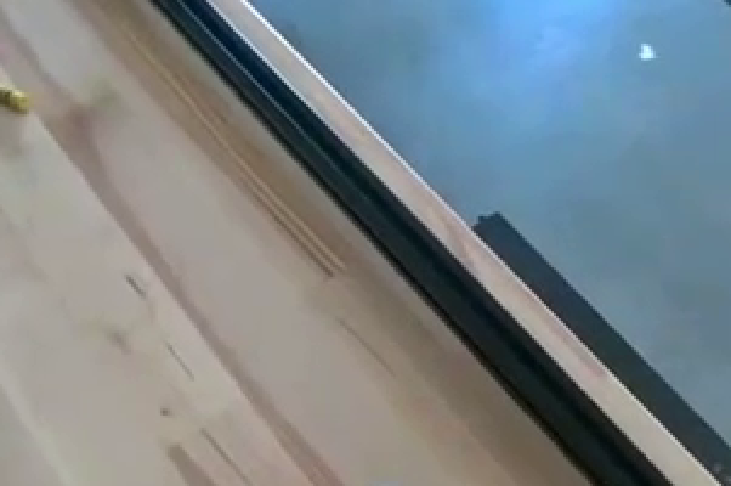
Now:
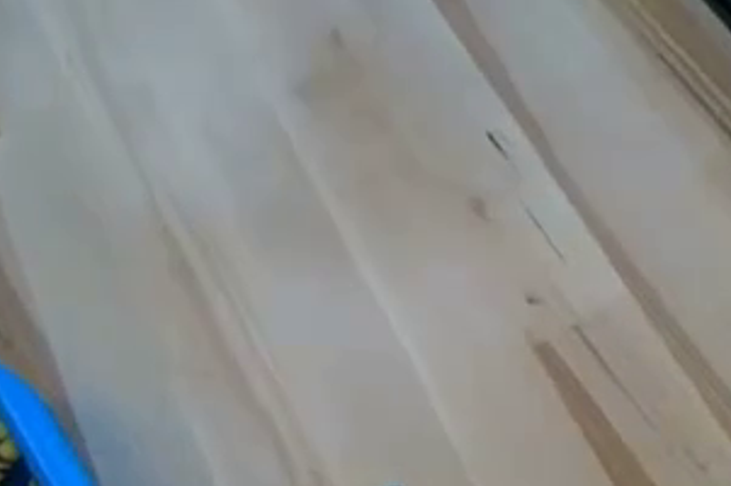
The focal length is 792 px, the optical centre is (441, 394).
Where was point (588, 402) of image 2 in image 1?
out of view
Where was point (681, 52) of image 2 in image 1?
[283, 205]
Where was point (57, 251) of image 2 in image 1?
out of view
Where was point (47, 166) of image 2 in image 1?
out of view
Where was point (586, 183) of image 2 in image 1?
[209, 311]
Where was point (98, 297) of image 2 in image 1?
out of view
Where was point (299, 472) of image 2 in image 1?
out of view
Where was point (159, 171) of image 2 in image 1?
out of view
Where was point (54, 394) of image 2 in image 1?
out of view
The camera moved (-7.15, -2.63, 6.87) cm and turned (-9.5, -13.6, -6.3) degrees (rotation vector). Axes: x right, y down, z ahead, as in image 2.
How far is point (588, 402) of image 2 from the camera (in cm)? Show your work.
Match in image 1: out of view, so can't triangulate
Estimated depth: about 29.6 cm
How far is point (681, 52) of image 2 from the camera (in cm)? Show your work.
Match in image 1: (283, 205)
Lens distortion: small
Without the rotation = (283, 205) rotated by (9.5, 13.6, 6.3) degrees = (500, 56)
Shift in x = 500 - 681 = -181 px
Pixels from centre = 500 - 441 = 59 px
Depth = (focal length * move right - pixels from centre * move ahead) / shift = (792 * (-7.15) - 59 * 6.87) / (-181) = (-5662.8 - 405.33) / (-181) = -6068.13 / (-181) = 33.5 cm
